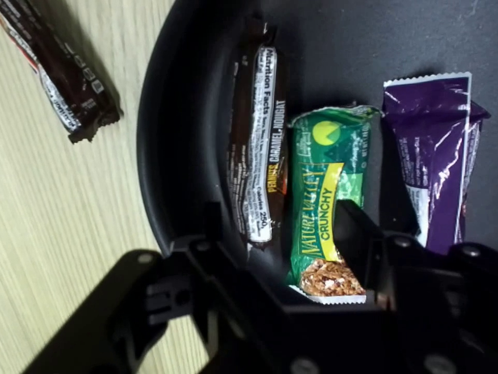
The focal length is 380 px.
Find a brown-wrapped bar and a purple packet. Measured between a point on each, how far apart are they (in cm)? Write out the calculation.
Brown-wrapped bar: at (57, 72), depth ≈ 21.5 cm
Purple packet: at (436, 145), depth ≈ 19.3 cm
Gap in the image plane ≈ 20.6 cm
Depth gap = 21.5 − 19.3 = 2.2 cm
Straight-line distance = √(gap in the image plane² + depth gap²) = √(20.6² + 2.2²) = 20.7 cm
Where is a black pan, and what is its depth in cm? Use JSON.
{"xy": [158, 156], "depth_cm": 20.2}
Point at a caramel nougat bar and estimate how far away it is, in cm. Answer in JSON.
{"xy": [259, 145], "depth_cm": 21.3}
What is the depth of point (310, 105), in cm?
22.5
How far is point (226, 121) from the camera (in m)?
0.236
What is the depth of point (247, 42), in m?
0.204
